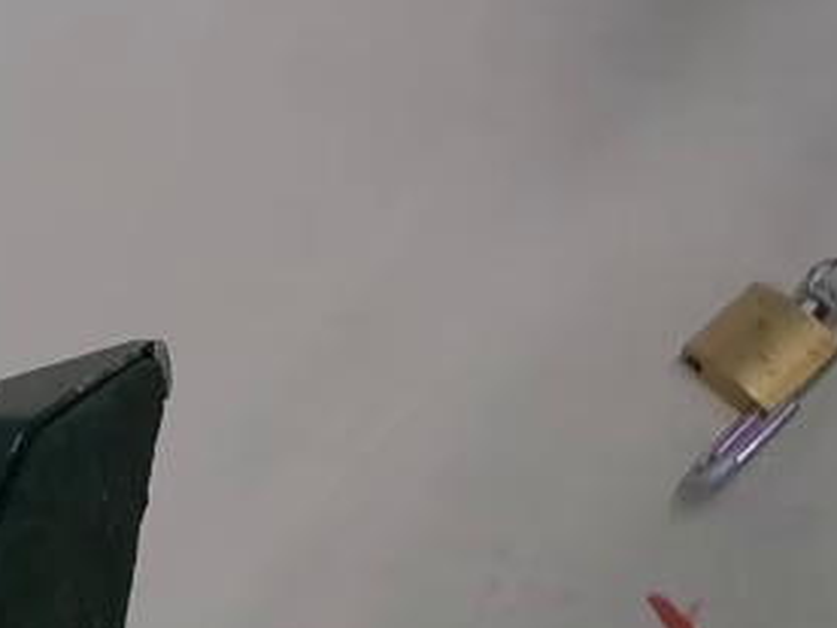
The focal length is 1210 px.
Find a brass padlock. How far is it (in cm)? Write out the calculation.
Location: (765, 350)
Edges: (714, 321), (799, 407)
Apparent span = √((799 - 714)² + (407 - 321)²) = 121 px
True span ≈ 2.4 cm
Distance from the camera = focal length × true span / apparent span = 1210 × 2.4 / 121 = 24.0 cm
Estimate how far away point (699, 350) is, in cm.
24.1
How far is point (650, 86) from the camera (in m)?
0.28
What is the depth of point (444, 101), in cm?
28.6
